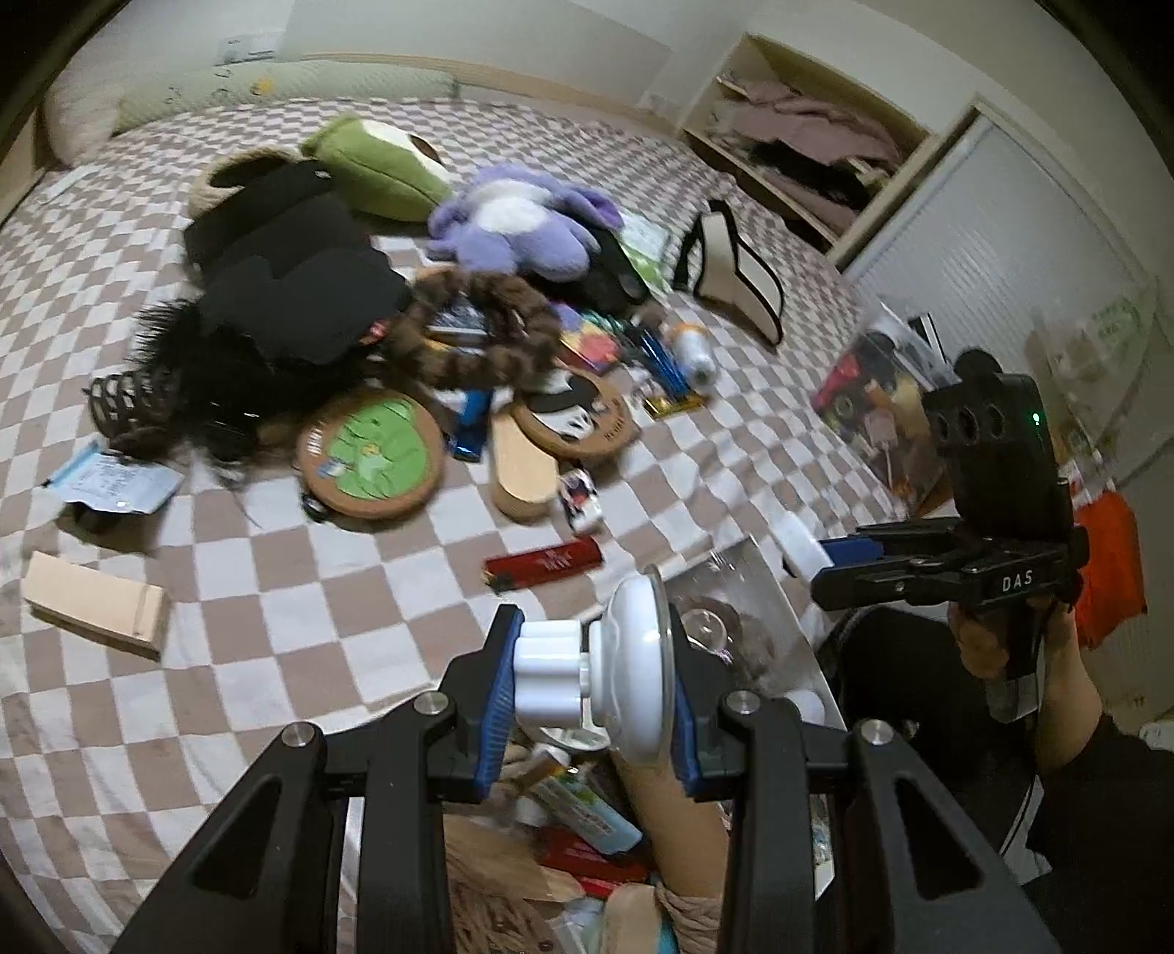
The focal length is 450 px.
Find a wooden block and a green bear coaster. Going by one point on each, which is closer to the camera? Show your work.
Wooden block: pixel (523, 468), depth ≈ 30.2 cm
Green bear coaster: pixel (373, 448), depth ≈ 26.4 cm
Depths: 26.4 < 30.2
Answer: green bear coaster
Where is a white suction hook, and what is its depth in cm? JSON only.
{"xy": [625, 674], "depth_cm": 8.7}
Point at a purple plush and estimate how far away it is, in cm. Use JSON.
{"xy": [507, 223], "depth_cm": 39.1}
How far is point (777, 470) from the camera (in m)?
0.45
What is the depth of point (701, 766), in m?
0.06
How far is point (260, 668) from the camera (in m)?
0.18
